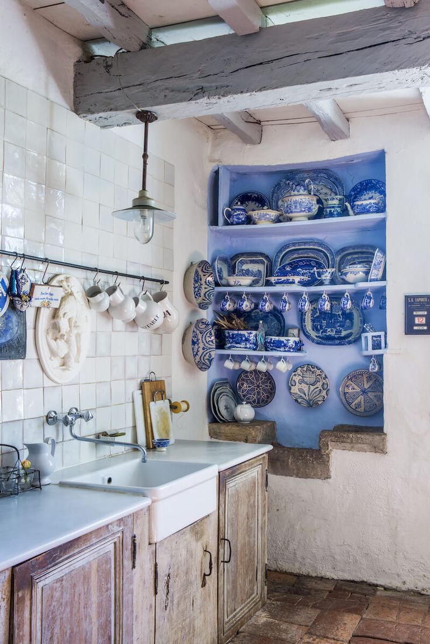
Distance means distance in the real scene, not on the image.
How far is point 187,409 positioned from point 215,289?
803mm

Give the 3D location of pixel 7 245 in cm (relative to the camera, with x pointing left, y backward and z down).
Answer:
(74, -212, -27)

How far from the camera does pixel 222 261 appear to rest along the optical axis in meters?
3.70

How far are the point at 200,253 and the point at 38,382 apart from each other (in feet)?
5.12

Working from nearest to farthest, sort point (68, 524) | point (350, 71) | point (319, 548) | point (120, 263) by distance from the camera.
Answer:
point (68, 524)
point (350, 71)
point (120, 263)
point (319, 548)

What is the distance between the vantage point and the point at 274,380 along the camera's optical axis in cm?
371

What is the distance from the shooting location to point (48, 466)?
6.79ft

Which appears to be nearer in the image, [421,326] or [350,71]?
[350,71]

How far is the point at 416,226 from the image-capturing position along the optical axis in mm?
3176

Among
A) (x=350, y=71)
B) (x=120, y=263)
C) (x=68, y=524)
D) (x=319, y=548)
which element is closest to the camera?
(x=68, y=524)

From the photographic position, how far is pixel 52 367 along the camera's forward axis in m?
2.32

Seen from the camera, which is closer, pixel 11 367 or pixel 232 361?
pixel 11 367

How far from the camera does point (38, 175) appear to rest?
2.28 m

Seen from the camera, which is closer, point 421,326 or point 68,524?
point 68,524

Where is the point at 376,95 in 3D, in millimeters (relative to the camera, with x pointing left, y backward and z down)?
(-832, -3064, -1167)

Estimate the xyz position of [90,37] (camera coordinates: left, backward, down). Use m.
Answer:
(0.52, -2.49, -1.19)

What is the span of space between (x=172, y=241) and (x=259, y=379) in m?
1.07

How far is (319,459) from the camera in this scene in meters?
3.31

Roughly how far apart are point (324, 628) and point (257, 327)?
1712 mm

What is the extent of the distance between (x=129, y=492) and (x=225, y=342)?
167 centimetres

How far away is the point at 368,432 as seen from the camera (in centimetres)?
324

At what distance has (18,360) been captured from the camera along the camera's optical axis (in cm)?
216

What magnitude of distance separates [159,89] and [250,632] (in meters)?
2.35
